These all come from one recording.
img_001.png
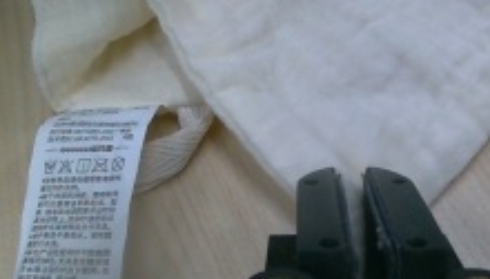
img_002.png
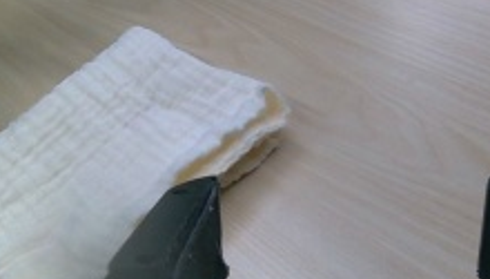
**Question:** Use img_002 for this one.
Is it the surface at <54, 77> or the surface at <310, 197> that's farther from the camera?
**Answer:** The surface at <54, 77>

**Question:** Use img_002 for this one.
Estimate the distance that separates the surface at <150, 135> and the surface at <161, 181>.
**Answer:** 4.2 centimetres

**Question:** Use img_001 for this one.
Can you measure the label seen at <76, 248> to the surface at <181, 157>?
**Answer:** 3.4 centimetres

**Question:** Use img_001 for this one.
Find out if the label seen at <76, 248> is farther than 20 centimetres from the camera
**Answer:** No

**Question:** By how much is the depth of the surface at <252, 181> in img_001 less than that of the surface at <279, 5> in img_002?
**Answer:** 22.8 centimetres

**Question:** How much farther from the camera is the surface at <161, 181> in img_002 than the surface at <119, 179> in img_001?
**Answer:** 9.9 centimetres

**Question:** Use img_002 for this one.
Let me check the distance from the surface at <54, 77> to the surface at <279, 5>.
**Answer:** 16.2 centimetres

